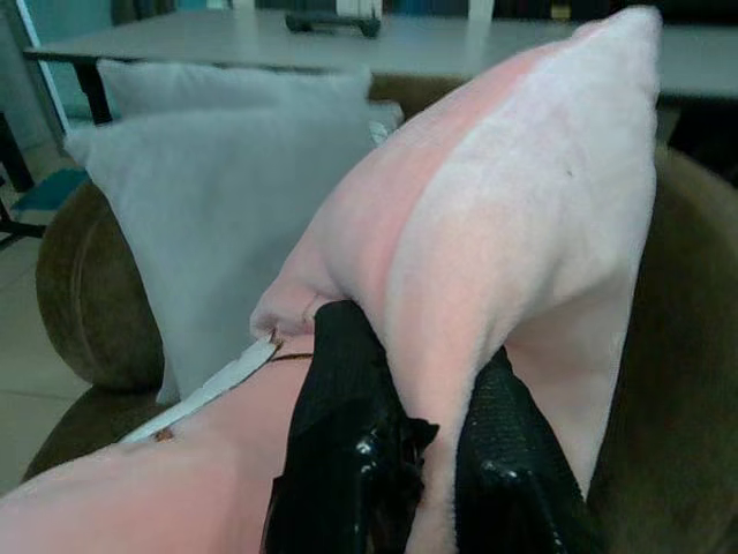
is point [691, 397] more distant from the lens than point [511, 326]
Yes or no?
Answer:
yes
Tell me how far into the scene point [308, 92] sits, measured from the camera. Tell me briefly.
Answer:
Somewhere near 47.0 centimetres.
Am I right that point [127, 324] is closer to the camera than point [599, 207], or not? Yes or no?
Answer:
no
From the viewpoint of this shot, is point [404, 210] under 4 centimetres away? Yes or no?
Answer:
no
